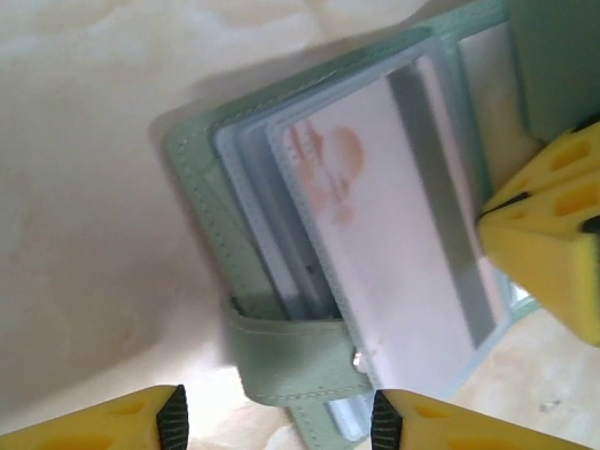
### What's the as-the-crow-flies distance from the point at 408,138 to the point at 337,100 in inches? Reply in plain English.
roughly 0.9 in

### Measure the point at 565,113 to the point at 48,79, straight line. [inches] Reply in plain English.
Somewhere around 5.4 in.

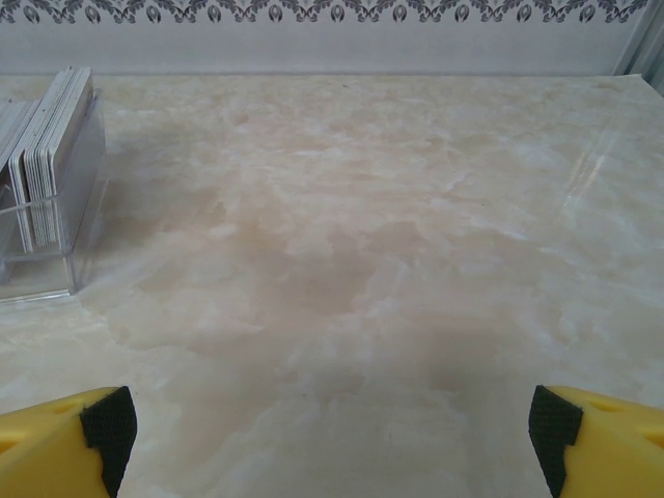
### What's the as-the-crow-flies distance from the point at 303,82 to the point at 130,445 in inches? Reply in plain English.
roughly 14.1 in

### Measure the point at 167,287 to the point at 295,251, straight line. [inches] Reply in plain English.
Somewhere around 2.9 in.

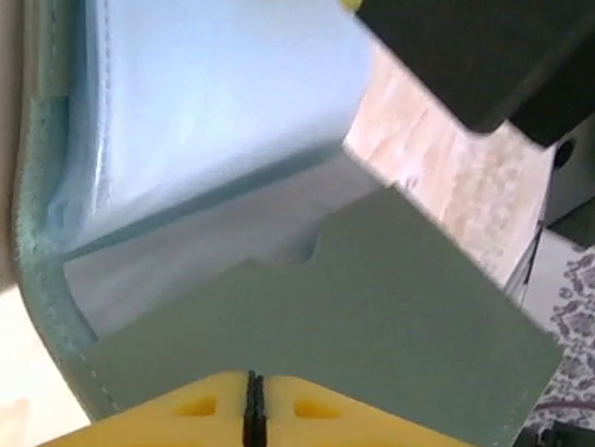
### What's the as-the-crow-flies distance from the point at 283,407 to the point at 41,294 in inches? Reply in plain English.
roughly 1.8 in

### Measure the point at 14,74 to the point at 42,301, straight line. [inches] Reply in plain English.
Somewhere around 1.4 in.

